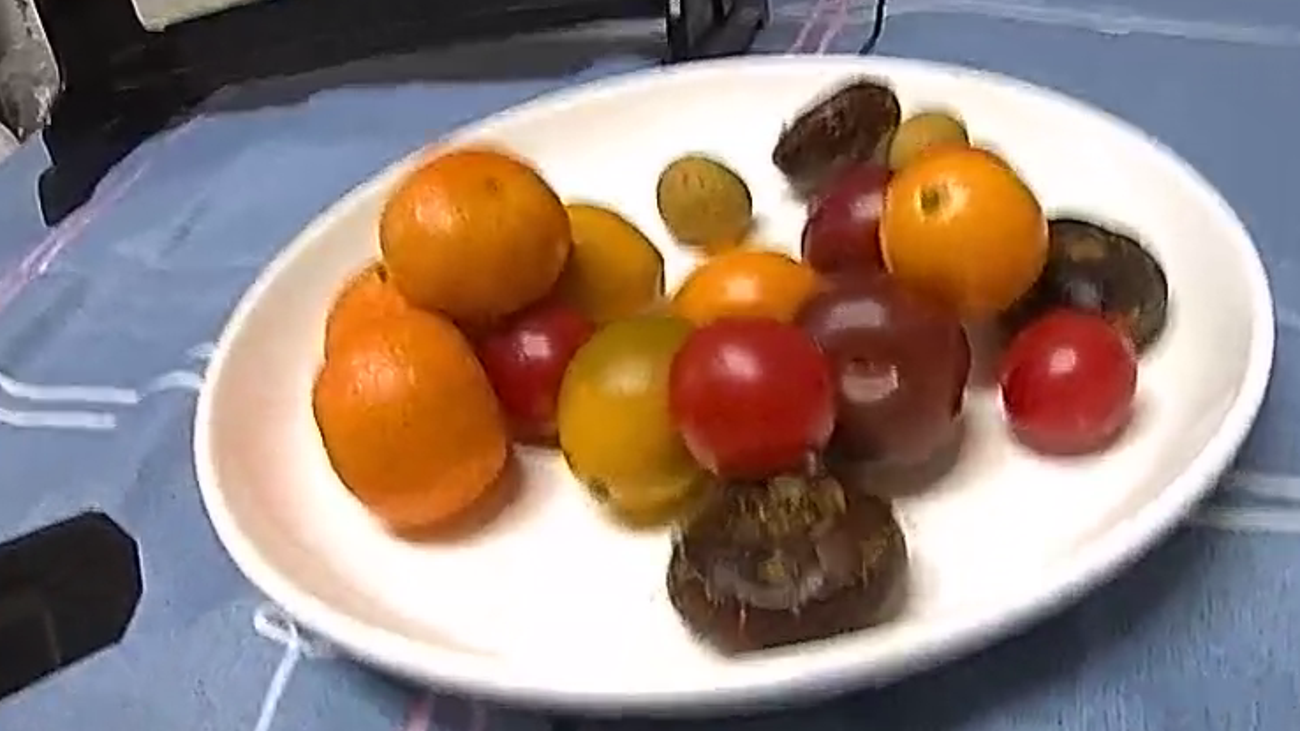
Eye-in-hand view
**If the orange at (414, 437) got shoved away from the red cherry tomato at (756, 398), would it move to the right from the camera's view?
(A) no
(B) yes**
A

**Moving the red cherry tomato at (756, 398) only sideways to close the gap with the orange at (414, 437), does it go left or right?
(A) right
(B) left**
B

